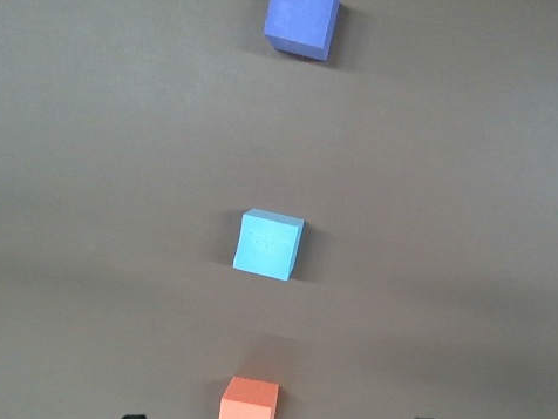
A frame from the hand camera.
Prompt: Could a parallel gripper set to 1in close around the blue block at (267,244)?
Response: No.

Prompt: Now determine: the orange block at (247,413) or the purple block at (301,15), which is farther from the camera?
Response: orange block

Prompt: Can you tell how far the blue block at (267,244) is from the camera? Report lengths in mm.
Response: 484

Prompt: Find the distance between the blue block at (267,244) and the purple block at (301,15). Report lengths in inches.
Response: 8.9

